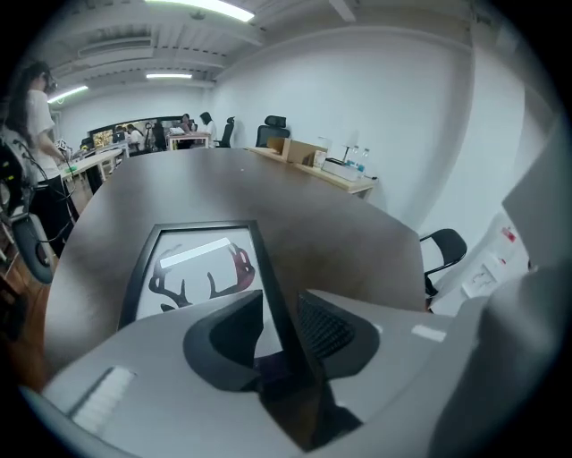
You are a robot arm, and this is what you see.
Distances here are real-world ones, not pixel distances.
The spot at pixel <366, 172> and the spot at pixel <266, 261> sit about 1.51 meters from each other.
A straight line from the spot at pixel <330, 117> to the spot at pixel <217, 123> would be 3.25 meters long.
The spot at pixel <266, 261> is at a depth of 0.15 meters.
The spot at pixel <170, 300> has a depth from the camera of 0.08 meters.
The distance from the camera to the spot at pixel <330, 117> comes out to 1.24 meters.
